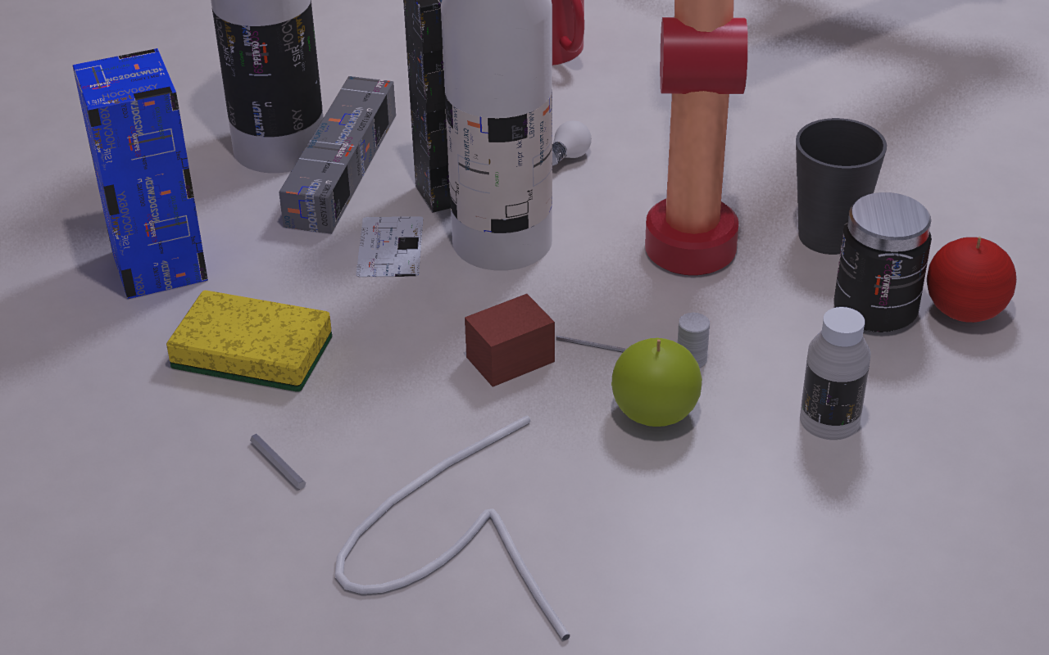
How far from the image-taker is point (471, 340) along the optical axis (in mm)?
1338

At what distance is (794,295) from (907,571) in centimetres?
31.1

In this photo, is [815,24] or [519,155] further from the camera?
[815,24]

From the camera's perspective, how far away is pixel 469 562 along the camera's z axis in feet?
3.908

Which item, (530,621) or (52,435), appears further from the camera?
(52,435)

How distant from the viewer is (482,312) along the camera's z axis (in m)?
1.338

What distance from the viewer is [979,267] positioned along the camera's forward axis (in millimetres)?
1345

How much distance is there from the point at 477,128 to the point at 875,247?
0.331 m

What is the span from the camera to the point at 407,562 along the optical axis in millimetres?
1191

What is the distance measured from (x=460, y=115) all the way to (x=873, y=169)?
34.7 cm

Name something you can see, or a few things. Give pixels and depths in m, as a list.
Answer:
- cylinder (695, 336): 1.324 m
- sponge (250, 341): 1.338 m

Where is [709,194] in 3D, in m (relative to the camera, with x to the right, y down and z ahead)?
(0.154, -0.111, 1.403)

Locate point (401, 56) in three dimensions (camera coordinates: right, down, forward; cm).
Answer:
(-12.5, -27.8, 172.5)

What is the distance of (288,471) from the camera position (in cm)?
125.3

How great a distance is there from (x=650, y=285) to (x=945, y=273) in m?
0.244

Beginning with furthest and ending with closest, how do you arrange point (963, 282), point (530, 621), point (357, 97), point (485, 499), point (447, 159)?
point (357, 97), point (447, 159), point (963, 282), point (485, 499), point (530, 621)

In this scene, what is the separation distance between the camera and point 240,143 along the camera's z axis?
1559 mm

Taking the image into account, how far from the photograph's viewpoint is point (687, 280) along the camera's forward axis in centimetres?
143.5
